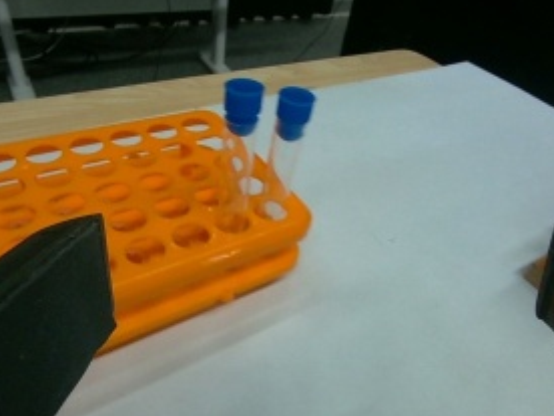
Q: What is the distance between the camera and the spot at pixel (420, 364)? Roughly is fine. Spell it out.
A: nine inches
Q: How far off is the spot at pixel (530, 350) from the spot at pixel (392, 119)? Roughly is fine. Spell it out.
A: ten inches
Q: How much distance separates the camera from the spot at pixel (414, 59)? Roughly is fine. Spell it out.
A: twenty-five inches
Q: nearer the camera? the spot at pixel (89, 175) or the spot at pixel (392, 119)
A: the spot at pixel (89, 175)
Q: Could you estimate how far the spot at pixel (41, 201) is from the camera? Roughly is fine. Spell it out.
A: eight inches
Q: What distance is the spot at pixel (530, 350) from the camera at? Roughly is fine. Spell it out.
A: ten inches
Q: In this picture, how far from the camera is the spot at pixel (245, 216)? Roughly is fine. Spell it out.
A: nine inches
